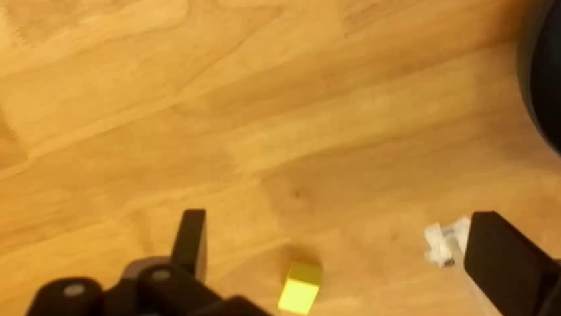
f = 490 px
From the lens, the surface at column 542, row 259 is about 13 centimeters away.
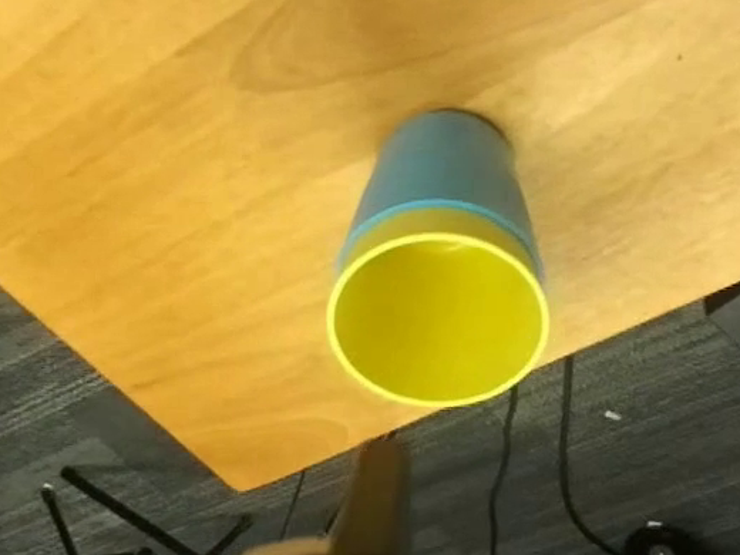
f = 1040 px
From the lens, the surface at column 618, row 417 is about 153 centimeters away.
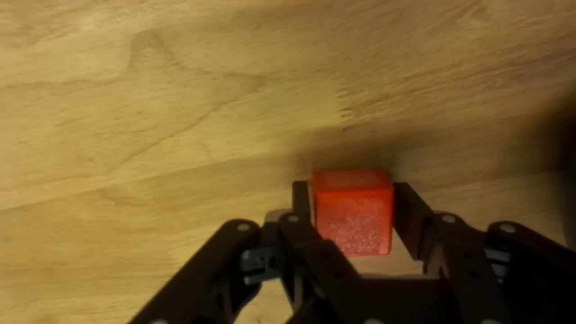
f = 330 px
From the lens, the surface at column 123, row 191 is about 19 centimeters away.
